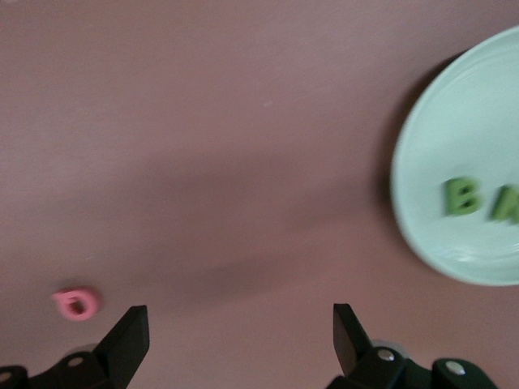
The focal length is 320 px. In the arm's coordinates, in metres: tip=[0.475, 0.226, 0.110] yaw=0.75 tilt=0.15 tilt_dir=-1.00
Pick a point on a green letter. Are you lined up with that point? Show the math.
Green letter: at (464, 202)
Where the gripper would land: (251, 229)
Gap right in the picture ~ 0.178 m
Gap up in the picture ~ 0.025 m
Picture right, in the arm's axes = (cos(yaw), sin(yaw)) = (cos(0.75), sin(0.75)) = (0.732, 0.682)
Picture up, in the arm's axes = (-sin(yaw), cos(yaw)) = (-0.682, 0.732)
Move = gap right * picture right + gap up * picture up = 0.178 * (0.732, 0.682) + 0.025 * (-0.682, 0.732) = (0.113, 0.140) m
Goal = tip + move = (0.475, 0.226) + (0.113, 0.140) = (0.588, 0.366) m
Length of the move = sqrt(0.113**2 + 0.140**2) = 0.180 m
Lined up (within 0.02 m)? 0.180 >= 0.02, so no
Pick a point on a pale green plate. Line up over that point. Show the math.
Pale green plate: at (460, 131)
Where the gripper would land: (251, 229)
Gap right in the picture ~ 0.168 m
Gap up in the picture ~ 0.083 m
Picture right, in the arm's axes = (cos(yaw), sin(yaw)) = (cos(0.75), sin(0.75)) = (0.732, 0.682)
Picture up, in the arm's axes = (-sin(yaw), cos(yaw)) = (-0.682, 0.732)
Move = gap right * picture right + gap up * picture up = 0.168 * (0.732, 0.682) + 0.083 * (-0.682, 0.732) = (0.066, 0.175) m
Goal = tip + move = (0.475, 0.226) + (0.066, 0.175) = (0.541, 0.401) m
Length of the move = sqrt(0.066**2 + 0.175**2) = 0.187 m
Lined up before moving (within 0.02 m)? 0.187 >= 0.02, so no
